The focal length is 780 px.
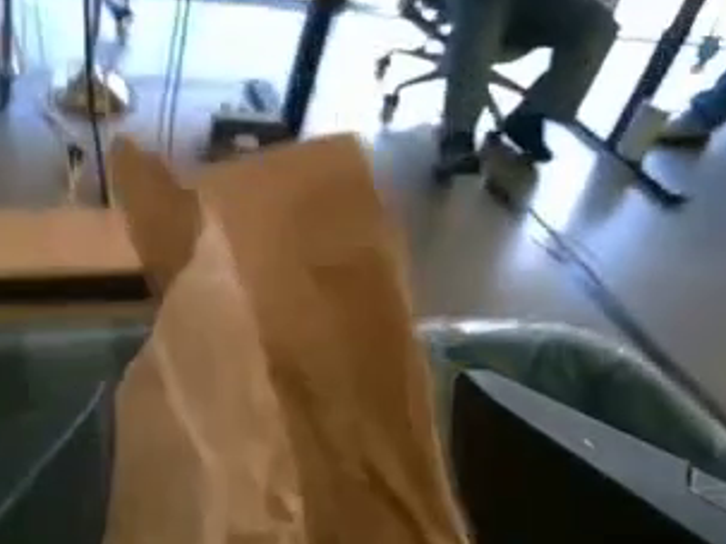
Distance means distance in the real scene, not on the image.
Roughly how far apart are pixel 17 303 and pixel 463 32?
2284mm

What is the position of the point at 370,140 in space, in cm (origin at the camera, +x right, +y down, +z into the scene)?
(1.3, -45.8, 275.5)

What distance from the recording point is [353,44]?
3.074 metres

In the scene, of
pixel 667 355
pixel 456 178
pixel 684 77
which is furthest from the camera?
pixel 684 77

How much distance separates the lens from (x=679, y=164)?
3.368 m

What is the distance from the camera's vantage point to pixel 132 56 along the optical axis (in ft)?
8.498

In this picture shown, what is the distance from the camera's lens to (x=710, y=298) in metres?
2.545

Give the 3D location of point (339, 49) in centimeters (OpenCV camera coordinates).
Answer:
(-10.4, -86.5, 305.1)

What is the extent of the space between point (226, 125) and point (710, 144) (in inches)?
89.14

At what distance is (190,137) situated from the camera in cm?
225.9

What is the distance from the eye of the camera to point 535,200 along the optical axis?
2.752 m

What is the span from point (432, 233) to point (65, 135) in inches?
43.28

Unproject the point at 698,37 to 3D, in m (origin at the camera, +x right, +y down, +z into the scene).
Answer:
(1.287, -0.922, 3.330)

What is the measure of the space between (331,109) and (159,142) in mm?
824

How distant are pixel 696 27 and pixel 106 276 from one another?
3.002 metres

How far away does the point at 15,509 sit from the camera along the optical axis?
0.062 metres

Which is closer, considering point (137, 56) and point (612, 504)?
point (612, 504)

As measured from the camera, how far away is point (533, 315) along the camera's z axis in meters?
2.185

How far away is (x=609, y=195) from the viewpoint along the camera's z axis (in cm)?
295.3

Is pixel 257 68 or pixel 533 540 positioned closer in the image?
pixel 533 540

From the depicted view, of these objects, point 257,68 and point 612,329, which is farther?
point 257,68

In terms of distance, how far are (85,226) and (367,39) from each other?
8.513 ft

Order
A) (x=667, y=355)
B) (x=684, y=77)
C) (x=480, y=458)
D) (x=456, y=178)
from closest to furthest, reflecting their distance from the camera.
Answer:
(x=480, y=458), (x=667, y=355), (x=456, y=178), (x=684, y=77)
